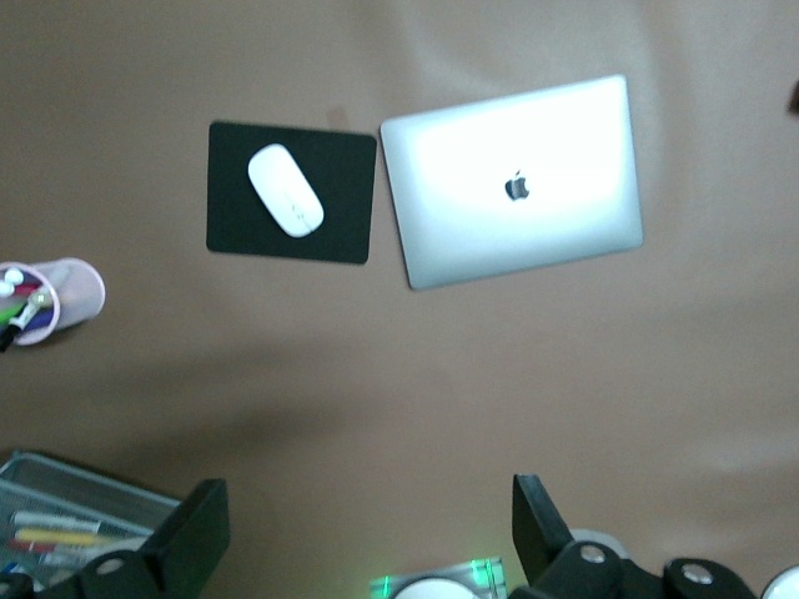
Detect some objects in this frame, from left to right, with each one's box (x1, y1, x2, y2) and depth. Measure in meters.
- white pen cup: [0, 257, 106, 346], 0.584 m
- marker pen: [0, 302, 25, 327], 0.525 m
- gray mesh tray: [0, 452, 180, 588], 0.613 m
- marker pen: [6, 539, 87, 555], 0.622 m
- marker pen: [11, 510, 101, 534], 0.616 m
- marker pen: [11, 283, 39, 296], 0.532 m
- marker pen: [15, 528, 114, 545], 0.618 m
- marker pen: [24, 308, 54, 333], 0.543 m
- marker pen: [39, 553, 90, 569], 0.624 m
- black mouse pad: [206, 121, 376, 265], 0.601 m
- white computer mouse: [248, 144, 325, 238], 0.582 m
- silver laptop: [381, 75, 643, 290], 0.601 m

